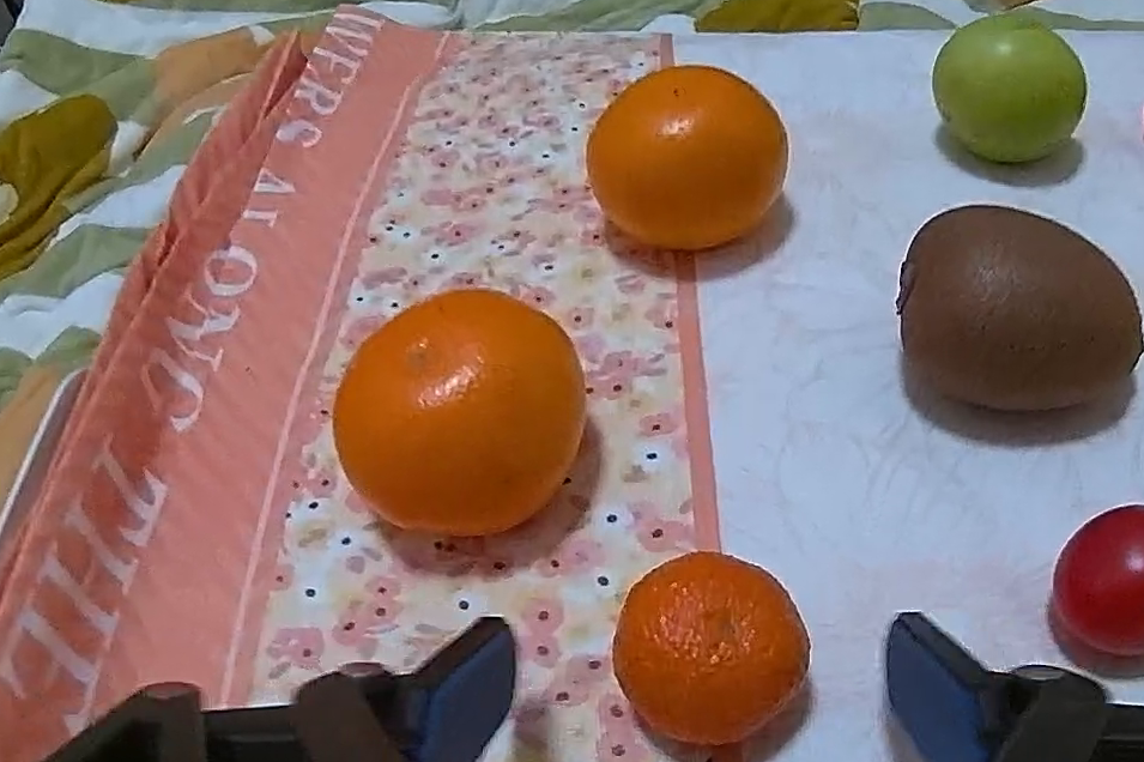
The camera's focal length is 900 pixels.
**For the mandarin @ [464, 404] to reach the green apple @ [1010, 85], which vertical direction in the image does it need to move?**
up

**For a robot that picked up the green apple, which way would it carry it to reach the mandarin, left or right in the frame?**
left

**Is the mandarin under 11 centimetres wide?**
yes

